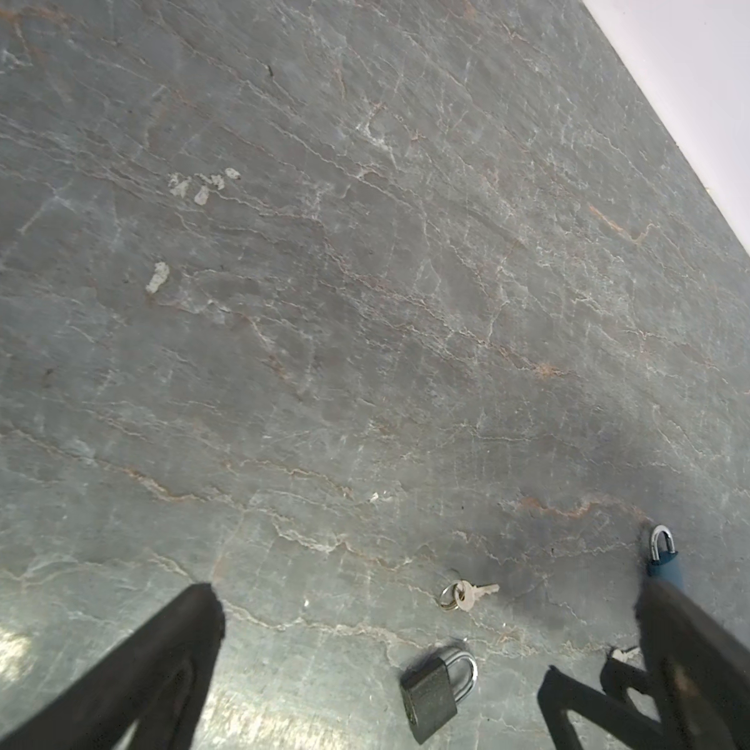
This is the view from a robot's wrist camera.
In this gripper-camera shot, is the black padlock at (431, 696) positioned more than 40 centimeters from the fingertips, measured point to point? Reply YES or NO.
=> NO
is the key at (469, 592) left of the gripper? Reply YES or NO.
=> NO
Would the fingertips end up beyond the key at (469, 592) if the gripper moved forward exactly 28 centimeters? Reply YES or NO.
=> YES
